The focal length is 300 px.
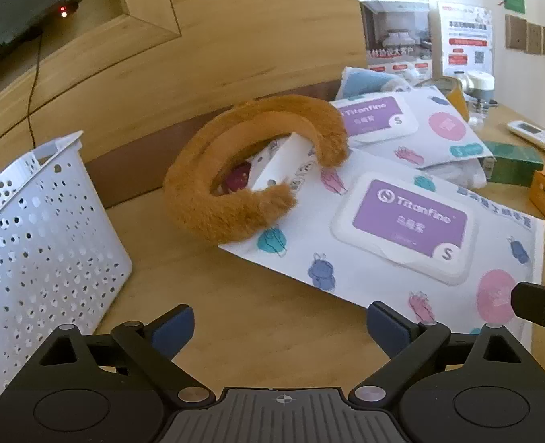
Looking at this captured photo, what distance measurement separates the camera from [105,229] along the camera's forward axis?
26.8cm

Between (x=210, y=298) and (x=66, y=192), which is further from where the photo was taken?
(x=210, y=298)

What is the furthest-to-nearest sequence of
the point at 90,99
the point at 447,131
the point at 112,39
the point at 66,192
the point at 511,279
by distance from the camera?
the point at 90,99 → the point at 112,39 → the point at 447,131 → the point at 66,192 → the point at 511,279

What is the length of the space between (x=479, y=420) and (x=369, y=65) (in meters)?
0.506

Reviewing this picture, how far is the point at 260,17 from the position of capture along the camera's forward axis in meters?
0.331

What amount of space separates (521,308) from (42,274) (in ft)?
1.093

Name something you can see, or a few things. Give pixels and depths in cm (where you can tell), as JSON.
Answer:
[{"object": "furry brown headband", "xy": [216, 214], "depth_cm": 22.8}, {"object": "white perforated basket", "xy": [24, 252], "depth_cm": 17.5}, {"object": "flat white Titanfine pack", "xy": [407, 224], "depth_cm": 21.0}, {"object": "TV", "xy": [1, 15]}]

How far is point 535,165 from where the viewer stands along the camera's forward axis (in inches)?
10.20

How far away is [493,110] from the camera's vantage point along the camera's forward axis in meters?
0.460

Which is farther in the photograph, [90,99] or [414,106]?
[90,99]

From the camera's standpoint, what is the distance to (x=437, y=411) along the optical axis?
0.047 metres

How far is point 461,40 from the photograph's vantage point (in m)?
0.410

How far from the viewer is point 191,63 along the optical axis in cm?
35.0

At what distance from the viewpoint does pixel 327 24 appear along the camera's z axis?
1.148 ft

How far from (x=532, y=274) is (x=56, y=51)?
0.594m

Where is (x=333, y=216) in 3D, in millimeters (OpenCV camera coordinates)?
(47, -4, 230)

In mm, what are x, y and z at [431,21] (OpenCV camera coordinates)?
(276, -360, 389)

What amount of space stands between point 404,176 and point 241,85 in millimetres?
259
